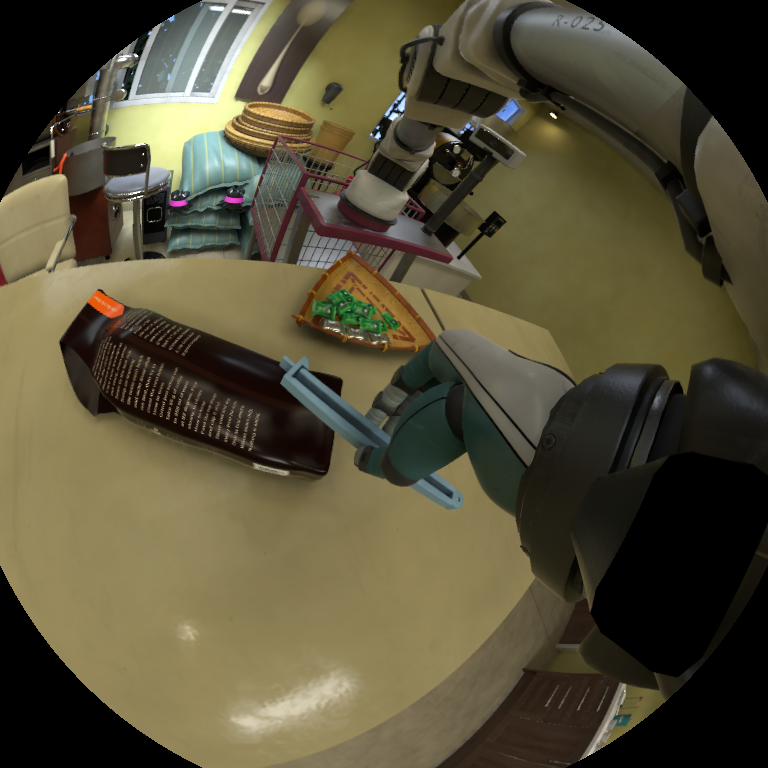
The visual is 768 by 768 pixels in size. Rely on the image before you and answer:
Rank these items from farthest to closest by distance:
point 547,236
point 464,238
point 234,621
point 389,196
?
point 464,238 > point 547,236 > point 389,196 > point 234,621

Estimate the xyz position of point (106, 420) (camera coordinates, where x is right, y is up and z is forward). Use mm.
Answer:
(-302, -40, 158)

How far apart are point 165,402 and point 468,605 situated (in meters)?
0.475

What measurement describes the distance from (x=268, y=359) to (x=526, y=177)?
3.231 m

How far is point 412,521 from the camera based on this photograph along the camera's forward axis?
0.311 metres

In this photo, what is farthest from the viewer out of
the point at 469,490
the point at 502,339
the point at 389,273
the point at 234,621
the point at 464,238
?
the point at 464,238

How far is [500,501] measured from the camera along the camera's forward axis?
0.061m

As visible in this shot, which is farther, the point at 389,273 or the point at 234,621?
the point at 389,273

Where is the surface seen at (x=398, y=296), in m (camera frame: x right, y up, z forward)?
(0.029, 0.176, 0.495)

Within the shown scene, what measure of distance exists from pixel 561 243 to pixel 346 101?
2.348 metres

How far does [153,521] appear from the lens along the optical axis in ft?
0.498

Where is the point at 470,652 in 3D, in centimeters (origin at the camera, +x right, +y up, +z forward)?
(13.9, -43.1, 22.9)

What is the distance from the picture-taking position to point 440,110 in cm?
17.2

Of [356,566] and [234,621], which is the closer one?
[234,621]

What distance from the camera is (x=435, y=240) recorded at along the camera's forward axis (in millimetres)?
800

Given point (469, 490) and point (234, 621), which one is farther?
point (469, 490)

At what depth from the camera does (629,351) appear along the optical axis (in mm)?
1595

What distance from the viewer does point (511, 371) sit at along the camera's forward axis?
2.77 inches

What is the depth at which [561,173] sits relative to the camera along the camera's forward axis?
1.550 meters

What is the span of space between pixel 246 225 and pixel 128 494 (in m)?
1.688

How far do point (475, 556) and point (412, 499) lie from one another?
0.533ft

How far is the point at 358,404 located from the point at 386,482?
11.4 cm

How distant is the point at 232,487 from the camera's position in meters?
0.219
